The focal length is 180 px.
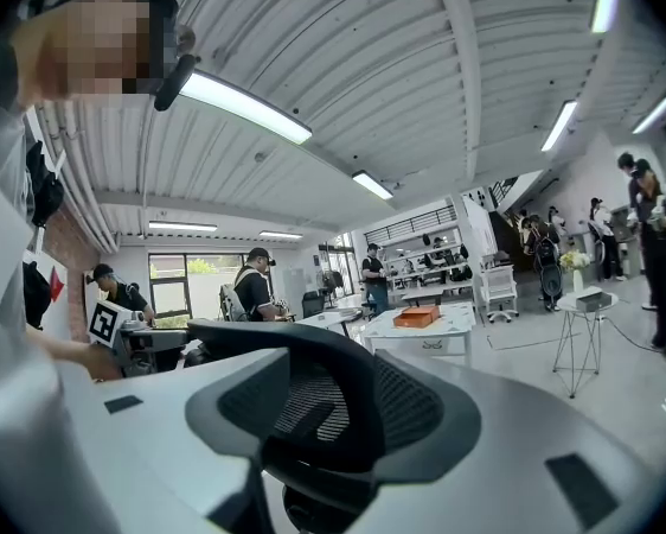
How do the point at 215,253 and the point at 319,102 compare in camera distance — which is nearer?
the point at 319,102

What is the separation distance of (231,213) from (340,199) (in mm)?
2212

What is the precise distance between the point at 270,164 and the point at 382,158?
65.49 inches

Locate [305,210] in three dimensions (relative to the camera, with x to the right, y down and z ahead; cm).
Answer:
(-63.4, -128.4, 393.1)

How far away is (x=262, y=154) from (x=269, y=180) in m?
0.62

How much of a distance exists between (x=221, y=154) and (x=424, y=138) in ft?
8.88

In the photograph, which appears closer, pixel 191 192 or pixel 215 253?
pixel 191 192

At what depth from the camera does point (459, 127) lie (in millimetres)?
1769

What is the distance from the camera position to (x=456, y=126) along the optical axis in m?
1.75

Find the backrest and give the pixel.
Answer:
(332,411)

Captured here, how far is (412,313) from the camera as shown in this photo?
1.23 m

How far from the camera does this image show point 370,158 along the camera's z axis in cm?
244.1

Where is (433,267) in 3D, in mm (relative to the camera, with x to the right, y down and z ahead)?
(2129, 17, 3520)

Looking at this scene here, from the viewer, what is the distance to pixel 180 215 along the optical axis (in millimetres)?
2696

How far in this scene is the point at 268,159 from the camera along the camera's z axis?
205.7 cm

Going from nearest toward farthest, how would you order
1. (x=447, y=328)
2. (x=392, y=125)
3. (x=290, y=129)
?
(x=447, y=328) < (x=290, y=129) < (x=392, y=125)

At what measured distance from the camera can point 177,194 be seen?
2111mm

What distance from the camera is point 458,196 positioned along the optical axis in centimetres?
335.9
